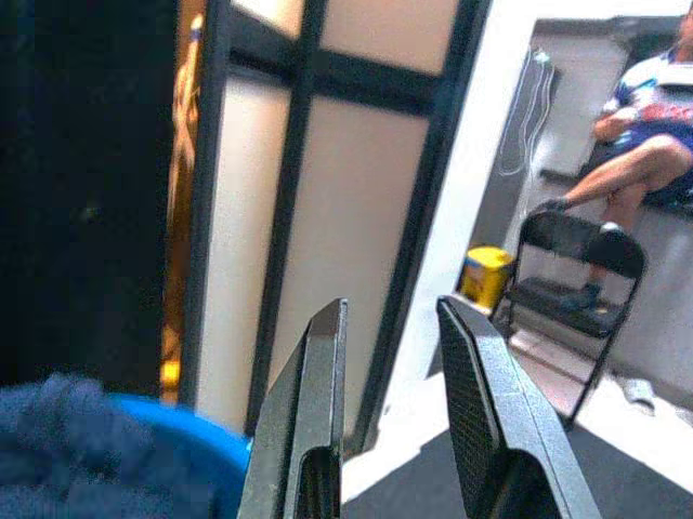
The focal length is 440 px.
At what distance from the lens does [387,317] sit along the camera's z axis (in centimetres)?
107.4

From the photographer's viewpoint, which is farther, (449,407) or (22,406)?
(22,406)

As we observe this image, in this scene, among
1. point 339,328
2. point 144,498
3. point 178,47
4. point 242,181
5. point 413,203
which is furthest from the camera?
point 413,203

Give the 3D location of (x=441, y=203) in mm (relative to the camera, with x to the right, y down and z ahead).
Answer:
(222, -114, 1014)

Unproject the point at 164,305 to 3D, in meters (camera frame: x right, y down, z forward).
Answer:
(-0.161, 0.047, 0.392)

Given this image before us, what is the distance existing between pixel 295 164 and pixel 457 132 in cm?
36.4

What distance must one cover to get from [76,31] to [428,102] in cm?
74.6

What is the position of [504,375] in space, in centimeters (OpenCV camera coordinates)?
(2.8, 2.2, 7.8)

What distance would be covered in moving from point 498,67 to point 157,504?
101.6 centimetres

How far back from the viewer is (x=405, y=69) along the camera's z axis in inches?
34.27

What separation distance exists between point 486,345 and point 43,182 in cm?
32.7

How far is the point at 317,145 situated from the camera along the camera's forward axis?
858 millimetres

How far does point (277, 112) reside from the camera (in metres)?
0.816

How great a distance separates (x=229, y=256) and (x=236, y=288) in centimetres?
8.1

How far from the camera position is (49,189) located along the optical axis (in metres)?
0.306

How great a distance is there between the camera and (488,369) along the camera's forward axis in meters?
0.079

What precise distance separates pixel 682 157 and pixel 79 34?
1.690 m

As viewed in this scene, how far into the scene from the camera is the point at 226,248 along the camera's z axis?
0.793 meters

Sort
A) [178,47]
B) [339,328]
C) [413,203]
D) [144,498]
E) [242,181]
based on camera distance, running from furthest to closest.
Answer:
[413,203], [242,181], [178,47], [144,498], [339,328]

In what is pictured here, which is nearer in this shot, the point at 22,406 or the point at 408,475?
the point at 22,406

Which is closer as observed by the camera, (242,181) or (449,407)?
(449,407)

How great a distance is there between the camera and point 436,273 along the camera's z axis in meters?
1.111

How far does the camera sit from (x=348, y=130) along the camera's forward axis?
0.867 metres
